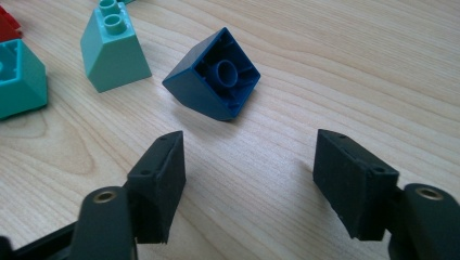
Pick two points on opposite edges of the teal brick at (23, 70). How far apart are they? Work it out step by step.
Real size ~ 3.5 cm
Edges: (23, 43), (23, 111)
Apparent size = 111 - 43 = 68 px
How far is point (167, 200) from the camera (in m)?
0.069
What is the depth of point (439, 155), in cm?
11.2
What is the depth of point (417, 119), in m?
0.122
